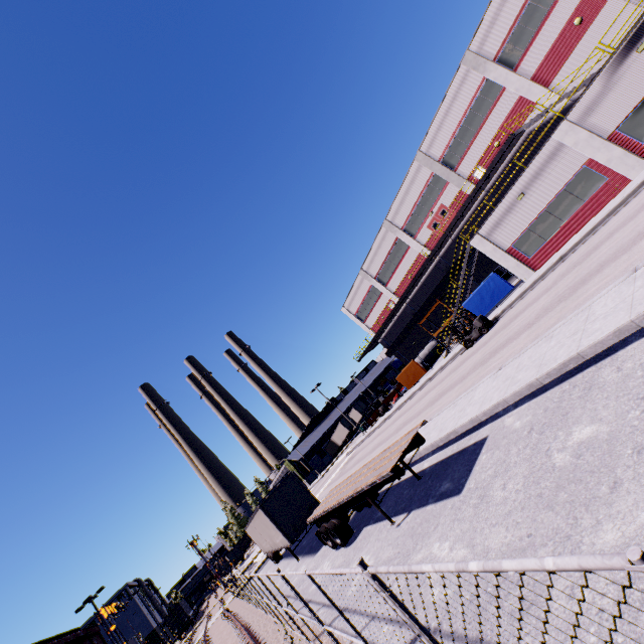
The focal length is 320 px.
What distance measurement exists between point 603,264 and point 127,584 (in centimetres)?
9771

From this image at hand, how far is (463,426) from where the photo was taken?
10.8m

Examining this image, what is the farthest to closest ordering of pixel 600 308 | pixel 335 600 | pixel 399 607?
1. pixel 335 600
2. pixel 600 308
3. pixel 399 607

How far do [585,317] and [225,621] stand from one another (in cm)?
3042

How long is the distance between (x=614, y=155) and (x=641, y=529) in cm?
2198

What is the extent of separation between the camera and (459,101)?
2780 centimetres

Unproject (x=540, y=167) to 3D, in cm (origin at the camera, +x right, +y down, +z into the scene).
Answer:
(1368, -965, 2012)

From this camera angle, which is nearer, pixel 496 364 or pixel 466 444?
pixel 466 444

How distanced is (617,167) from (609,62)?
5147 mm

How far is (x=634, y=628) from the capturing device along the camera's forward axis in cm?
287

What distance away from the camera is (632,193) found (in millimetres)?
15664

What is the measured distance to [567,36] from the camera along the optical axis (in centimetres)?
2214

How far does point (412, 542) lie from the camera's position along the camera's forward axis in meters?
8.45

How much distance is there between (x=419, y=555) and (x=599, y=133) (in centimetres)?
2297

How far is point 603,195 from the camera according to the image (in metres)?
18.9

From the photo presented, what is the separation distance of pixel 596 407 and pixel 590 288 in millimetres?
6786

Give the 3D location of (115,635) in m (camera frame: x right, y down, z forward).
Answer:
(-18.74, 28.41, 29.19)

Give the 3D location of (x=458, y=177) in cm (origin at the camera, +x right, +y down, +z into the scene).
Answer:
(1294, -1371, 3056)

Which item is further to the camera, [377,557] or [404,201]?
[404,201]

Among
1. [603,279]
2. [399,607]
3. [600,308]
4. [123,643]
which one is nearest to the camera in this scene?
[399,607]

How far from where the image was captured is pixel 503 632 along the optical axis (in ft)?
13.0

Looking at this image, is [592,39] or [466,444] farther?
[592,39]

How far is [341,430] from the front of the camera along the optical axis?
2685 inches
